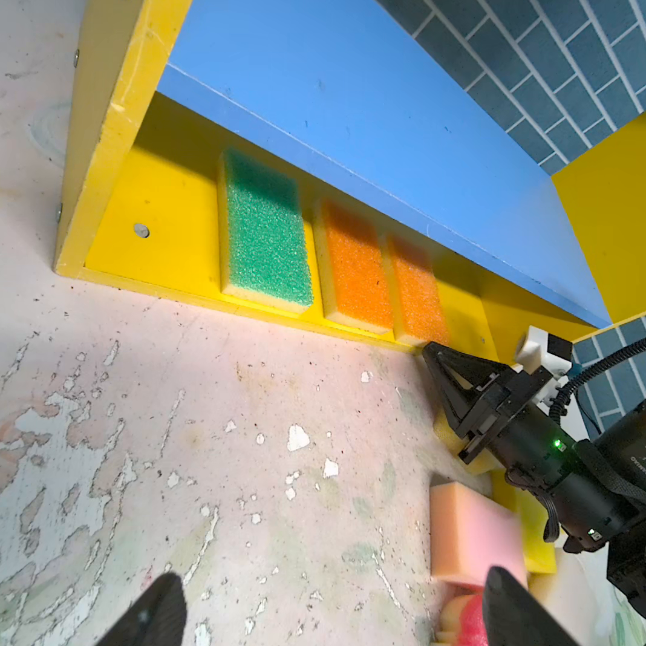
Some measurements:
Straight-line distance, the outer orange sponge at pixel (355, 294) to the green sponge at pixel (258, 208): 4.1 in.
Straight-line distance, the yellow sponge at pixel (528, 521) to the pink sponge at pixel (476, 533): 4.1 in.
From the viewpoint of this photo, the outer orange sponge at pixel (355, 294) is 13.8 in away.
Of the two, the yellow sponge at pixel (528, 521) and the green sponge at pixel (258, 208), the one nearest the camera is the green sponge.
